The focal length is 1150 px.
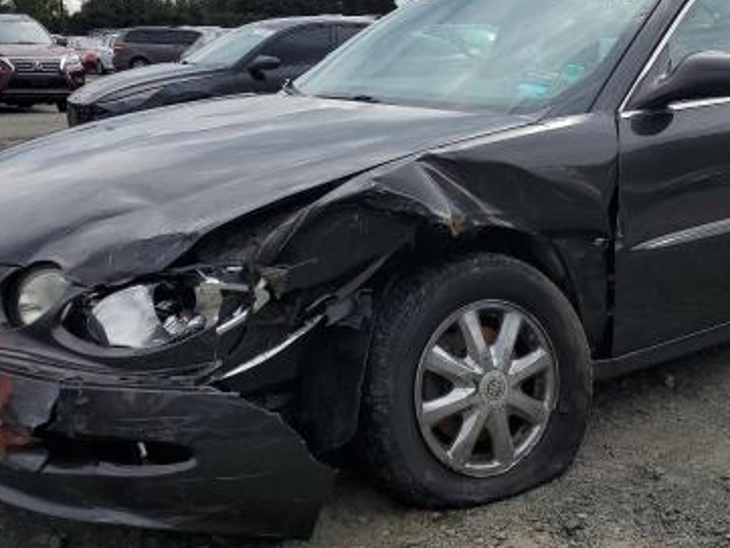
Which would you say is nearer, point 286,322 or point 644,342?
point 286,322

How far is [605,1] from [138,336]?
2.02m

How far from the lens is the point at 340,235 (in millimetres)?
2826

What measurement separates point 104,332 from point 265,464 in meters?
0.48

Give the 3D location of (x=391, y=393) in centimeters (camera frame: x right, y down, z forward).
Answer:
(7, 30, 289)

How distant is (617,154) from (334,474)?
51.2 inches

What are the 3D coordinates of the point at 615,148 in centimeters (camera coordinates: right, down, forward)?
(75, -37, 337)

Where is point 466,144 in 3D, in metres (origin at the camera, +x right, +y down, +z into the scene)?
(0.28, -0.35, 3.13)

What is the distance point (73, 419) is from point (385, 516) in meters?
0.93

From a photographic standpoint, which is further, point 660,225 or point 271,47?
point 271,47

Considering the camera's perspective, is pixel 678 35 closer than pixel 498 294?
No

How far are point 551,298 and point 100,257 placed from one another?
1.23 m

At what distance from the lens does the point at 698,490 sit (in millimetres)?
3253

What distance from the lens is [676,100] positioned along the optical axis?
11.3ft

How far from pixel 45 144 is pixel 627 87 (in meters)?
1.85

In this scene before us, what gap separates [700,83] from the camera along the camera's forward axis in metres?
3.37

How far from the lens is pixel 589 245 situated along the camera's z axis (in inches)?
131

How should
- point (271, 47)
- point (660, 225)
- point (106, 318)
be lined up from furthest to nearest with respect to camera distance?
point (271, 47)
point (660, 225)
point (106, 318)

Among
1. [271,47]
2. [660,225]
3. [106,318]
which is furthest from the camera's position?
[271,47]

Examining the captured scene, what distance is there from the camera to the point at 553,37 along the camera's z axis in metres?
3.73

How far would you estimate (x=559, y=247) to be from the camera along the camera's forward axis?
327cm

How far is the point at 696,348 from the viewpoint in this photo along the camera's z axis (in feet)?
12.3

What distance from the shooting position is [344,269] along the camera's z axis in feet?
9.31
